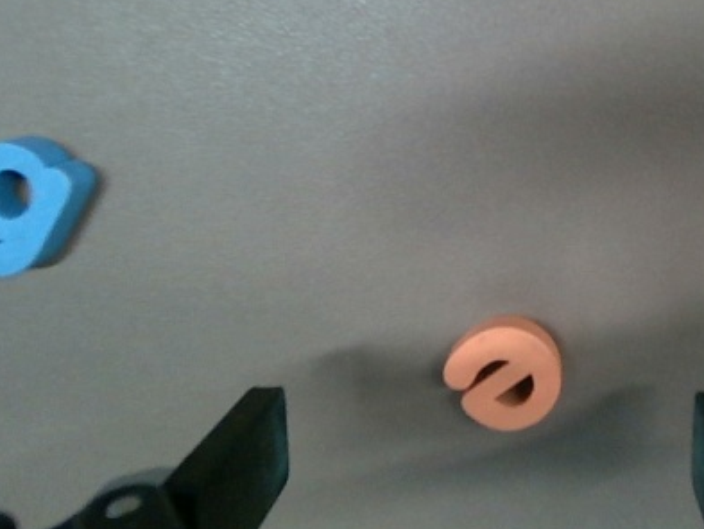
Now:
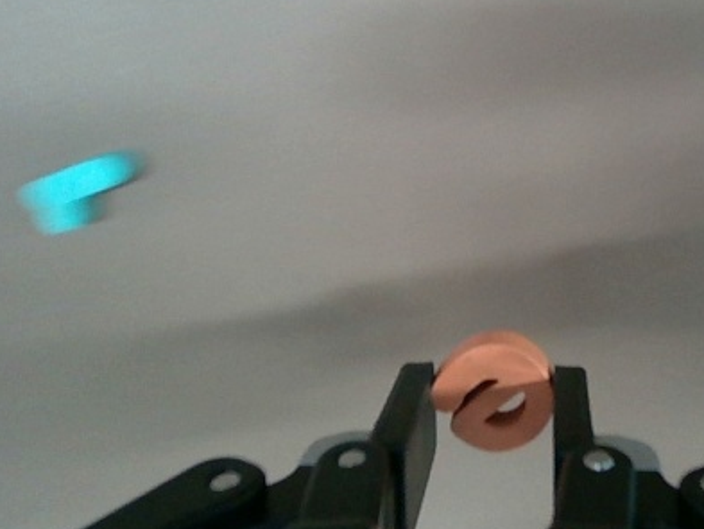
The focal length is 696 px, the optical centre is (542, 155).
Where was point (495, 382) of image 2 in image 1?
moved
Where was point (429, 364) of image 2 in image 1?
on the gripper
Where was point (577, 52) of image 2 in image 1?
out of view
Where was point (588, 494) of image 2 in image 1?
on the gripper
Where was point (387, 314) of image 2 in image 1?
out of view
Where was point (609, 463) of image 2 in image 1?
on the gripper
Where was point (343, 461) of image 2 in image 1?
on the gripper
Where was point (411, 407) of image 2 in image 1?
on the gripper
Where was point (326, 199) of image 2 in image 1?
out of view
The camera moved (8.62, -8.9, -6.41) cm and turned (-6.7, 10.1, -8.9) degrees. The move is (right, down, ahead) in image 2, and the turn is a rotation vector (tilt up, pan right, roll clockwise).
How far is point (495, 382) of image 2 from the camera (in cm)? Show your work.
In image 1: it moved, so can't triangulate
Depth ≈ 15.1 cm
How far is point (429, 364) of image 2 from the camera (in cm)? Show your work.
In image 1: it moves with the camera, so can't triangulate
Depth ≈ 16.0 cm
